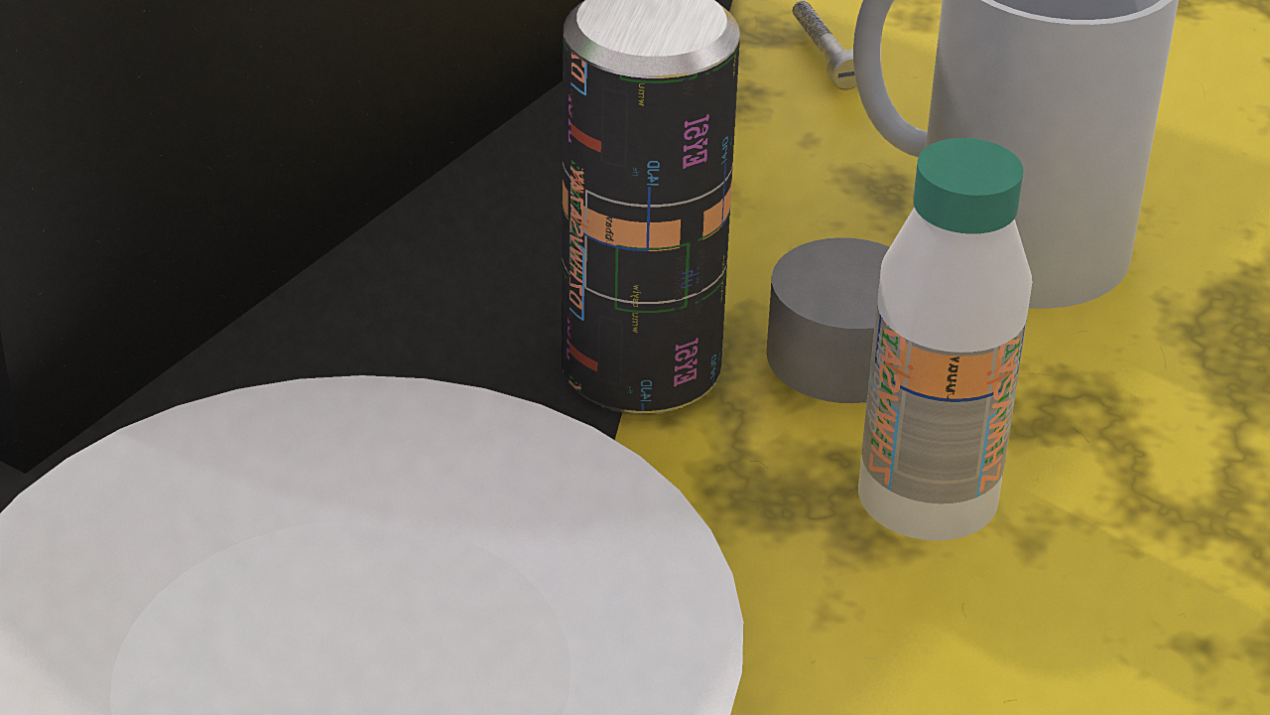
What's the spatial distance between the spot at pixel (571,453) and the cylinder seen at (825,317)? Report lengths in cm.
Looks like 10.1cm.
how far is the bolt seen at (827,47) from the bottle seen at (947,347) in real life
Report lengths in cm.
Around 29.0cm, point to point.
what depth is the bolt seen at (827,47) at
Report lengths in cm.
Maybe 94.5cm.
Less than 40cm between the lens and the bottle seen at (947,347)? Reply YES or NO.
NO.
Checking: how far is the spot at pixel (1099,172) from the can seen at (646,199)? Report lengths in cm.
They're about 17.3cm apart.
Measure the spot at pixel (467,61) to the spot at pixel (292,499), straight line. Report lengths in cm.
About 21.8cm apart.
